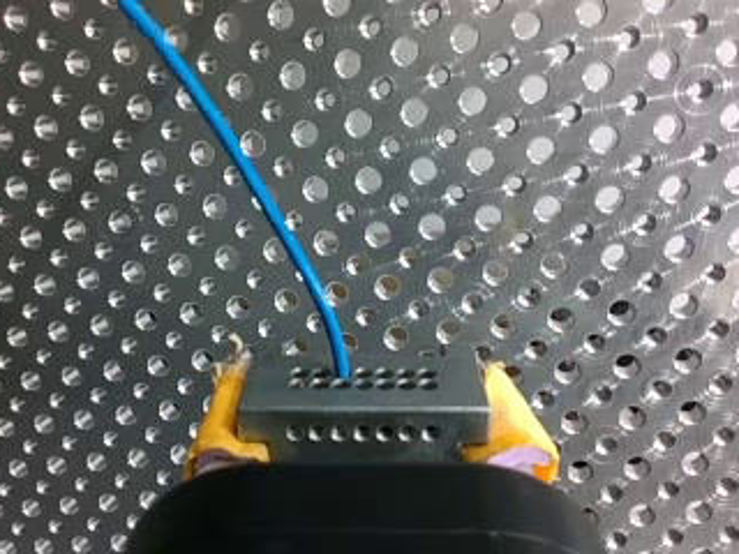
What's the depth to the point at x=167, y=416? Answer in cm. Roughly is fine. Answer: 29
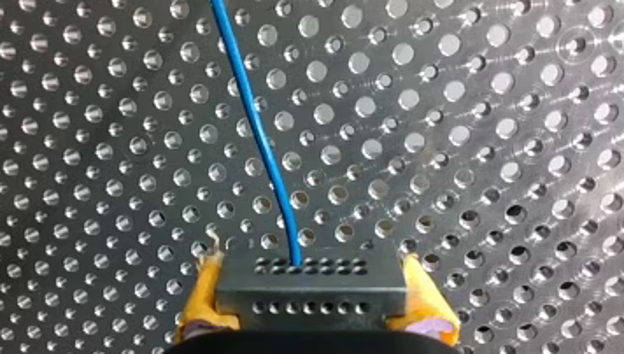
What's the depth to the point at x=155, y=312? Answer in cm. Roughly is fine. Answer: 30
